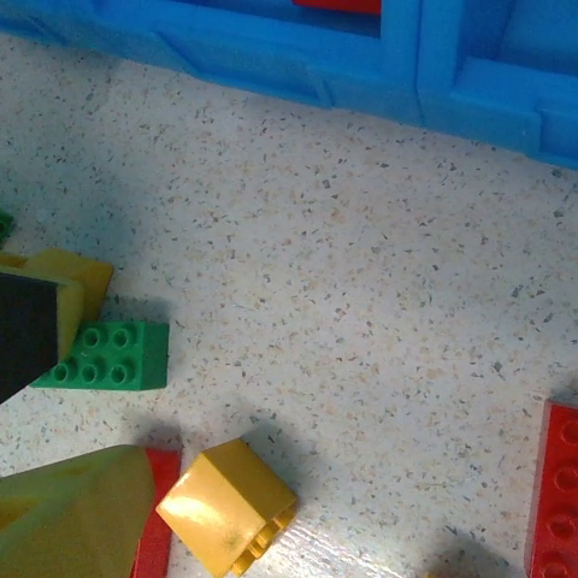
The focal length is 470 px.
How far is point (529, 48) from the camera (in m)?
0.20
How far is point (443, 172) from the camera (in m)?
0.21
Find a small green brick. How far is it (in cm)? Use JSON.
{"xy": [118, 355], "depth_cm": 21.5}
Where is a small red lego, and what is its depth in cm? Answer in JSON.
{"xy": [562, 544], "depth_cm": 16.1}
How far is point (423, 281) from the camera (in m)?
0.20
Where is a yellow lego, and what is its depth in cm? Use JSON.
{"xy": [228, 506], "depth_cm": 18.0}
